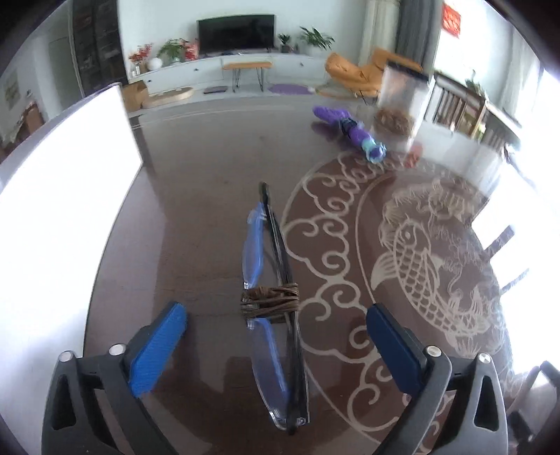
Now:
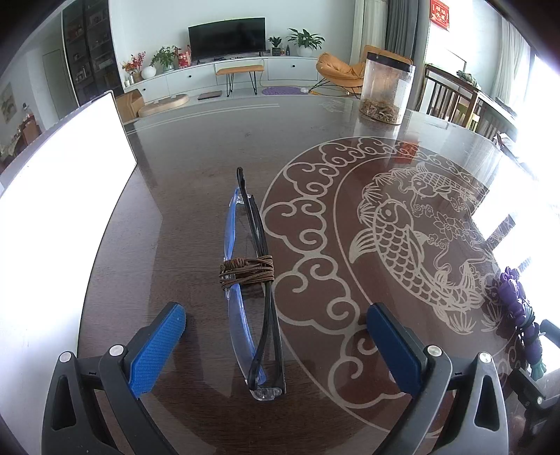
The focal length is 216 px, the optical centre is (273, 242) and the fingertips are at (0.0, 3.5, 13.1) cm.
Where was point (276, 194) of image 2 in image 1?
[297, 209]
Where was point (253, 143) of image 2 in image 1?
[268, 149]
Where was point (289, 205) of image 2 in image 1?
[311, 224]
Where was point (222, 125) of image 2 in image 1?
[235, 125]
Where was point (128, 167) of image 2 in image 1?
[133, 166]
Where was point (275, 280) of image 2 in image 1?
[299, 308]
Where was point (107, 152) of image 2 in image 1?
[112, 149]
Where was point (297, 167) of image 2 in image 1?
[317, 180]
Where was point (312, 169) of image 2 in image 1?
[332, 184]
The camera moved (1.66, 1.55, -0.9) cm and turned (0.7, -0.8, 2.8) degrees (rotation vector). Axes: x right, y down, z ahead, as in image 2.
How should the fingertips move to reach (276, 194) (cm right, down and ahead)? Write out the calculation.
Same point in image 1: (297, 209)
Lens distortion: small
With the camera's turn undone = (297, 209) rotated by (-0.7, 0.8, -2.8) degrees = (298, 210)
Shift in x = 298 − 276 = 22 px
Pixels from centre = 298 − 273 = 25 px
Depth = (focal length × move right − pixels from centre × move ahead) ÷ shift = (216 × 1.66 − 25 × (-0.9)) ÷ 22 = (358.56 − (-22.5)) ÷ 22 = 381.06 ÷ 22 = 17.3 cm
Right of the camera = (x − centre x) × depth ÷ focal length = (276 − 273) × 17.3 ÷ 216 = 0.2 cm
Down from the camera = (y − centre y) × depth ÷ focal length = (194 − 242) × 17.3 ÷ 216 = -3.8 cm
Offset = (right, down, depth) − fingertips = (0.2, -3.8, 17.3) − (0.0, 3.5, 13.1) = (0.2, -7.3, 4.2) cm
Is that point where the fingertips would close? no
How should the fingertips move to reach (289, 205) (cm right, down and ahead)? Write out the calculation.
Same point in image 1: (311, 224)
Lens distortion: small
With the camera's turn undone = (311, 224) rotated by (-0.7, 0.8, -2.8) degrees = (313, 225)
Shift in x = 313 − 289 = 24 px
Pixels from centre = 313 − 273 = 40 px
Depth = (focal length × move right − pixels from centre × move ahead) ÷ shift = (216 × 1.66 − 40 × (-0.9)) ÷ 24 = (358.56 − (-36)) ÷ 24 = 394.56 ÷ 24 = 16.4 cm
Right of the camera = (x − centre x) × depth ÷ focal length = (289 − 273) × 16.4 ÷ 216 = 1.2 cm
Down from the camera = (y − centre y) × depth ÷ focal length = (205 − 242) × 16.4 ÷ 216 = -2.8 cm
Offset = (right, down, depth) − fingertips = (1.2, -2.8, 16.4) − (0.0, 3.5, 13.1) = (1.2, -6.3, 3.3) cm
Is that point where the fingertips would close? no
